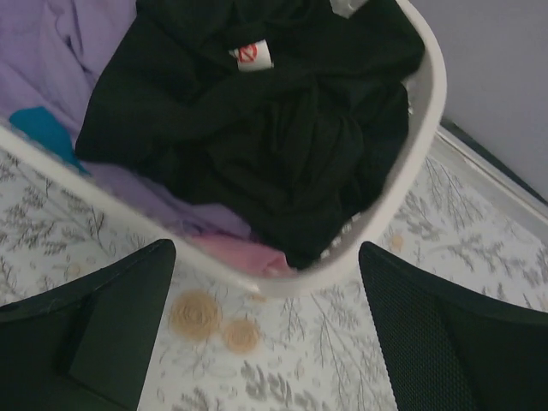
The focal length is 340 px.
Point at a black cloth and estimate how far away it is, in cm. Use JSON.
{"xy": [292, 143], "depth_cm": 18.5}
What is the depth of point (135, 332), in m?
0.109
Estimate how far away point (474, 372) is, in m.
0.066
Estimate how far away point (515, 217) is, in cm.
34.2
